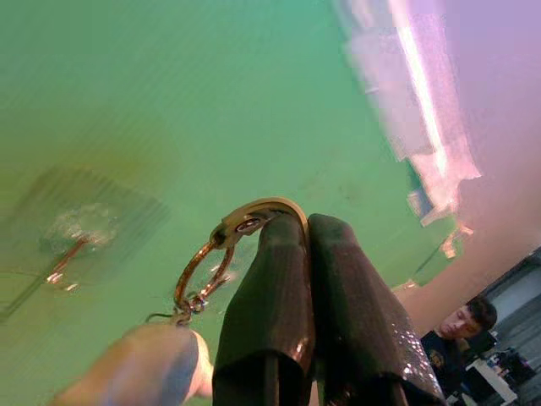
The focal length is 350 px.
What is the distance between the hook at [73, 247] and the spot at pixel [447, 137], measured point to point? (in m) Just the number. 0.212
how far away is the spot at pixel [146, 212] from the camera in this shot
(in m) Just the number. 0.136
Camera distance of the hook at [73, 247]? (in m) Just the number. 0.131
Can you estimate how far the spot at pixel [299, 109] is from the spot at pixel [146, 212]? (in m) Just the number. 0.073
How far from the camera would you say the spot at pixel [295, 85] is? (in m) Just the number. 0.130
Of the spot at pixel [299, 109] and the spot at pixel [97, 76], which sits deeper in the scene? spot at pixel [299, 109]
